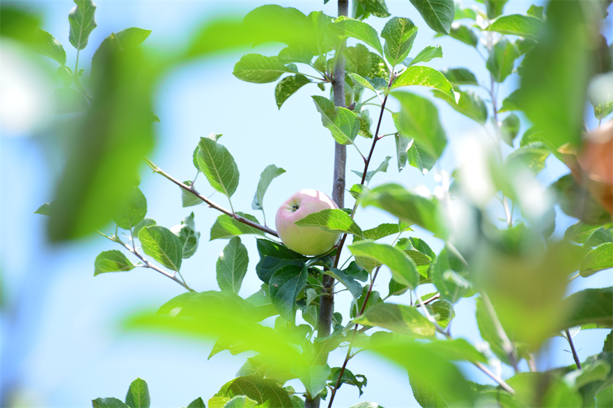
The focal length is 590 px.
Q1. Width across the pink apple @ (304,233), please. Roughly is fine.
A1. around 7 centimetres

